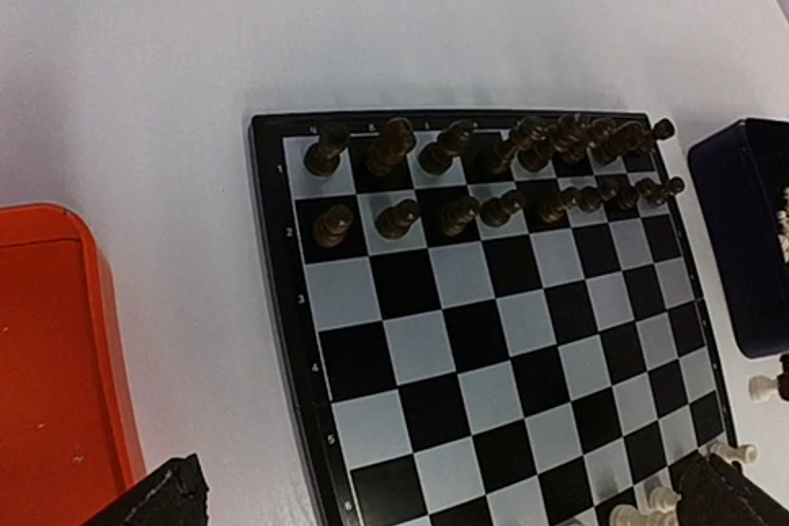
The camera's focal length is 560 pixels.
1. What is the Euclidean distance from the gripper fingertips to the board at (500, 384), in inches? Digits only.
7.3
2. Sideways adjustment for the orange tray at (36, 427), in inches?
left by 7.0
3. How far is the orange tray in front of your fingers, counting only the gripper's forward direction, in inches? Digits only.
2.6
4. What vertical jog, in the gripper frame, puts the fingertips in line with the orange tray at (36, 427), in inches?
down by 3.0
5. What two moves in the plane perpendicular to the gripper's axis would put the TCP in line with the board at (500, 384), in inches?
right by 1.1 / down by 4.2
